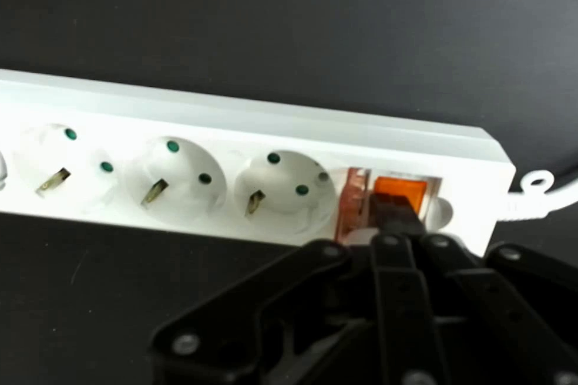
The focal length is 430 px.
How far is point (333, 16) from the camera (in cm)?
18.2
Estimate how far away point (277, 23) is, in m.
0.183
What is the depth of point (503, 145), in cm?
20.1
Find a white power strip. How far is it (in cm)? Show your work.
Pixel: (93, 139)
Edges: (211, 235), (227, 97)
Span in pixels = √((227 - 211)² + (235 - 97)²) = 139 px
Actual span ≈ 6.0 cm
Distance = focal length · actual span / span in pixels = 430 · 6.0 / 139 = 18.6 cm
